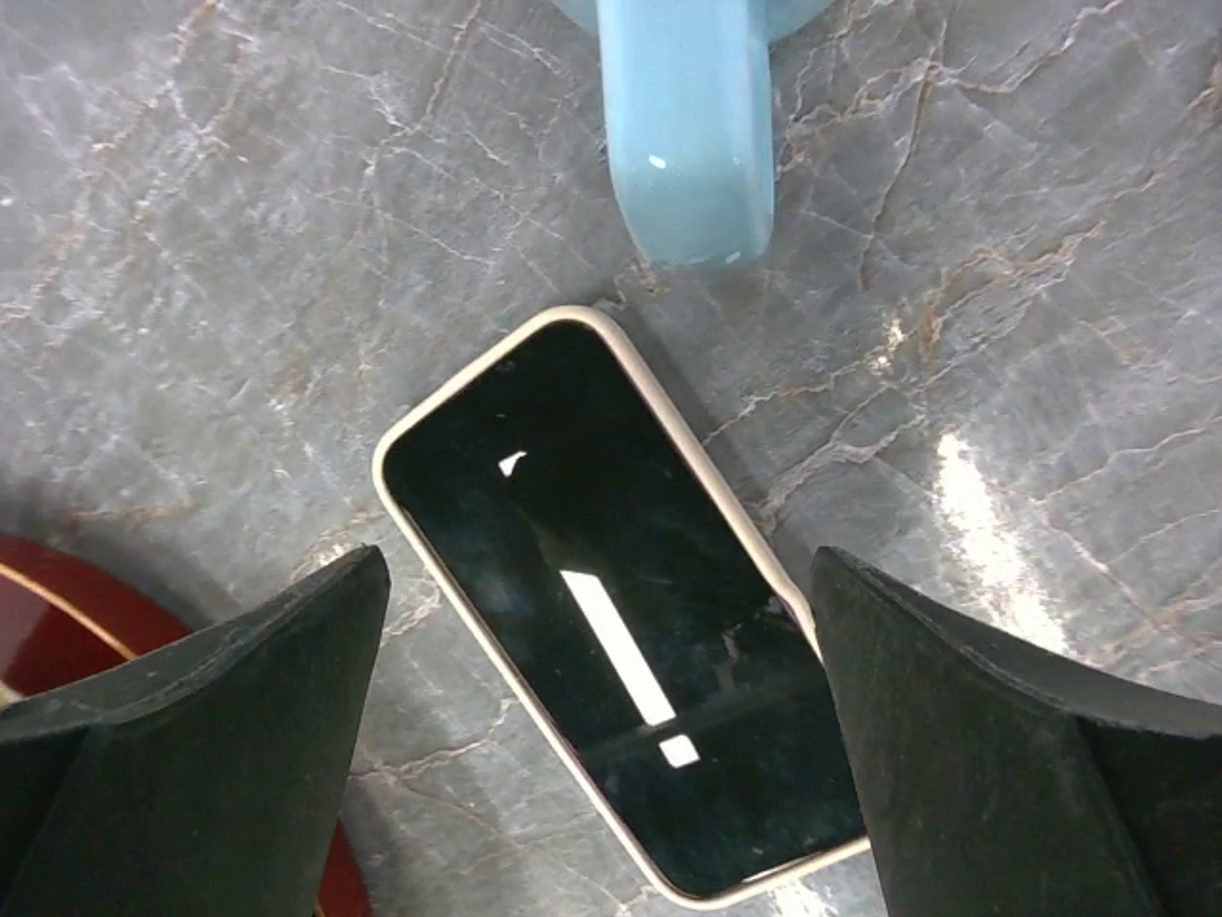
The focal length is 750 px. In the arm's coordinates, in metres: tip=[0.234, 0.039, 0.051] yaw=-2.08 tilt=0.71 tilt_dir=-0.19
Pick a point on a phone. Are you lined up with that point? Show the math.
Phone: at (548, 482)
Spot straight below the gripper: (632, 523)
Offset right in the picture: about -0.020 m
Offset up in the picture: about 0.009 m
Picture right, in the arm's axes = (cos(yaw), sin(yaw)) = (cos(-2.08), sin(-2.08)) = (-0.487, -0.873)
Picture up, in the arm's axes = (-sin(yaw), cos(yaw)) = (0.873, -0.487)
Move = offset right * picture right + offset up * picture up = -0.020 * (-0.487, -0.873) + 0.009 * (0.873, -0.487) = (0.018, 0.013) m
New position = tip + move = (0.234, 0.039) + (0.018, 0.013) = (0.252, 0.052) m
Distance to move = sqrt(0.018^2 + 0.013^2) = 0.022 m
Lined up (within 0.02 m)? 0.022 >= 0.02, so no
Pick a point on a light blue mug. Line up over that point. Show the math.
Light blue mug: at (684, 62)
Spot straight below the gripper: (632, 523)
Offset right in the picture: about 0.027 m
Offset up in the picture: about 0.072 m
Picture right, in the arm's axes = (cos(yaw), sin(yaw)) = (cos(-2.08), sin(-2.08)) = (-0.487, -0.873)
Picture up, in the arm's axes = (-sin(yaw), cos(yaw)) = (0.873, -0.487)
Move = offset right * picture right + offset up * picture up = 0.027 * (-0.487, -0.873) + 0.072 * (0.873, -0.487) = (0.050, -0.059) m
New position = tip + move = (0.234, 0.039) + (0.050, -0.059) = (0.284, -0.020) m
Distance to move = sqrt(0.050^2 + (-0.059)^2) = 0.077 m
Lined up already (within 0.02 m)? 0.077 >= 0.02, so no
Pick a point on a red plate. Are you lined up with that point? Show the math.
Red plate: at (86, 606)
Spot straight below the gripper: (632, 523)
Offset right in the picture: about -0.157 m
Offset up in the picture: about -0.031 m
Picture right, in the arm's axes = (cos(yaw), sin(yaw)) = (cos(-2.08), sin(-2.08)) = (-0.487, -0.873)
Picture up, in the arm's axes = (-sin(yaw), cos(yaw)) = (0.873, -0.487)
Move = offset right * picture right + offset up * picture up = -0.157 * (-0.487, -0.873) + (-0.031) * (0.873, -0.487) = (0.049, 0.152) m
New position = tip + move = (0.234, 0.039) + (0.049, 0.152) = (0.283, 0.191) m
Distance to move = sqrt(0.049^2 + 0.152^2) = 0.160 m
Lined up (within 0.02 m)? 0.160 >= 0.02, so no
